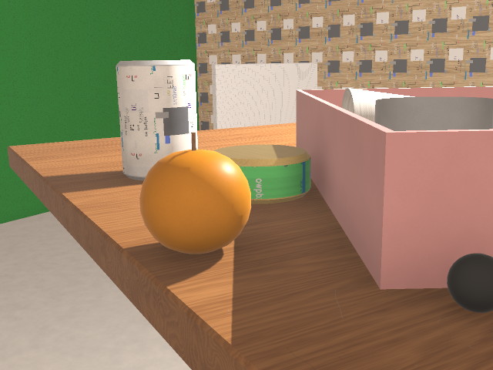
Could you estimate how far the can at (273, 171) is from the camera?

~16.5 in

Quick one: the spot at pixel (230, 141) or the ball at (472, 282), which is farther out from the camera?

the spot at pixel (230, 141)

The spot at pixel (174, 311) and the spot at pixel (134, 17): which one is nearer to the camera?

the spot at pixel (174, 311)

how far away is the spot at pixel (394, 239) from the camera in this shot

~10.2 in

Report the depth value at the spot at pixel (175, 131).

~20.0 in

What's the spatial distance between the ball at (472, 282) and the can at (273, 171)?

~8.3 in

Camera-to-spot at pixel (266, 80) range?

~135.5 in

